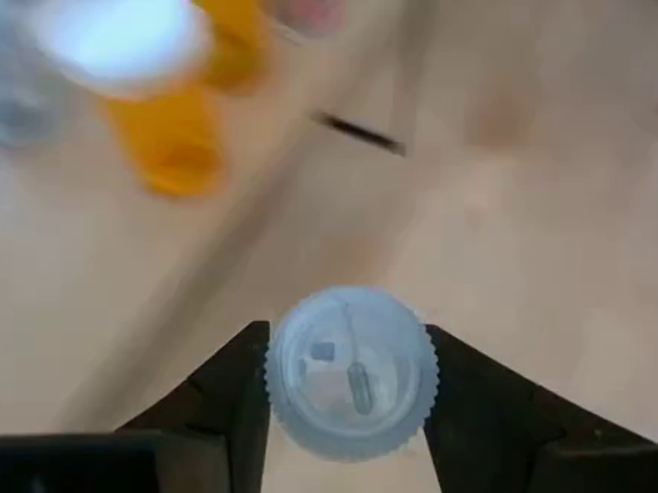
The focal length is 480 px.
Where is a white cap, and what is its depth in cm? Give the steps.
Position in the image: (122, 45)
Endpoints: (42, 47), (208, 47)
Apparent size = 208 - 42 = 166 px
Real size: about 5.2 cm
Distance = focal length * real size / apparent size = 480 * 5.2 / 166 = 15.0 cm
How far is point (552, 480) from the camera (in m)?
0.057
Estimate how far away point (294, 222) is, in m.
0.381
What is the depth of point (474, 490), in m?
0.077
